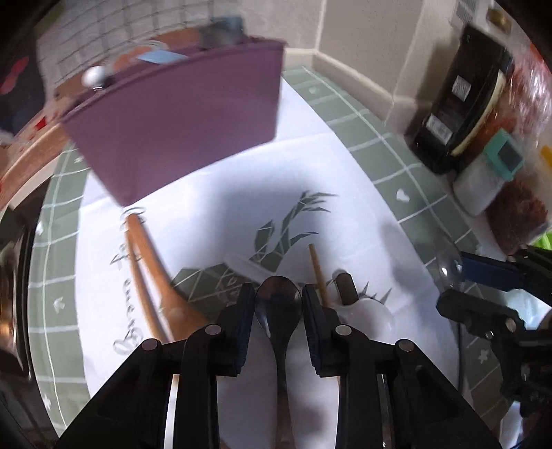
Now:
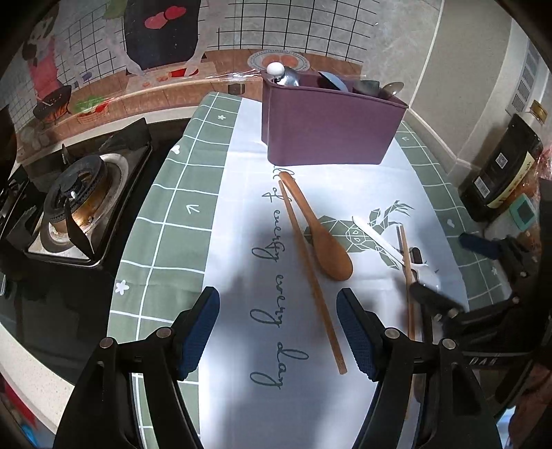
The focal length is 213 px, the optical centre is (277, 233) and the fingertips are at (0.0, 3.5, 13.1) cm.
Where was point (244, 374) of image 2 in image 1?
out of view
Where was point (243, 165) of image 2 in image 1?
[94, 221]
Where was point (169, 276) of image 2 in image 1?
[65, 389]
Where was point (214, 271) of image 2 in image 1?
[92, 376]
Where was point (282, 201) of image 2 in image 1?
[129, 264]
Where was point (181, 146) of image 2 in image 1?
[42, 222]
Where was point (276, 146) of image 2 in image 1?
[111, 183]
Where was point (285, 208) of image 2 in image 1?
[132, 274]
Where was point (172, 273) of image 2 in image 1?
[65, 386]
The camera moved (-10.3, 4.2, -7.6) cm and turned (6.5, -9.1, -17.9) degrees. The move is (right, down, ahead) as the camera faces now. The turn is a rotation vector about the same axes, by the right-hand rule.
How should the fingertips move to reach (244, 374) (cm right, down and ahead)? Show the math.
Match in image 1: out of view, so can't triangulate
Estimated depth ≈ 13.3 cm
Right of the camera ≈ -2.5 cm
Down from the camera ≈ 10.6 cm
Offset = (right, down, depth) - fingertips = (-2.5, 10.6, 13.3) - (0.0, 3.5, 13.1) = (-2.5, 7.1, 0.2) cm
Would the fingertips close on that exact spot? no
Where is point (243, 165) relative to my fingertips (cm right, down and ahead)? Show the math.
Match in image 1: (94, 221)
Lens distortion: too large to triangulate
Estimated depth ≈ 25.4 cm
Right of the camera ≈ -4.2 cm
Down from the camera ≈ -8.5 cm
Offset = (right, down, depth) - fingertips = (-4.2, -8.5, 25.4) - (0.0, 3.5, 13.1) = (-4.2, -12.0, 12.3) cm
Would the fingertips close on that exact spot? no
